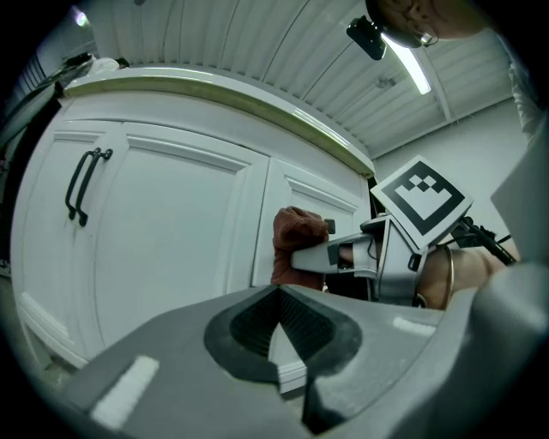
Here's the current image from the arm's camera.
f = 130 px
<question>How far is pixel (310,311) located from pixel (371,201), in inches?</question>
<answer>Around 85 inches.</answer>
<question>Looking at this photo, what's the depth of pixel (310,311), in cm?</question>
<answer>Around 7 centimetres.</answer>
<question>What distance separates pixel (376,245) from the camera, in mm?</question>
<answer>Around 95 millimetres.</answer>
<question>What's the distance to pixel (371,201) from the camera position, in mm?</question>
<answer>Around 1658 millimetres.</answer>
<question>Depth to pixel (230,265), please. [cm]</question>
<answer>Around 17 centimetres.</answer>
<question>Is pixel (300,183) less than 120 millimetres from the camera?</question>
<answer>No.</answer>
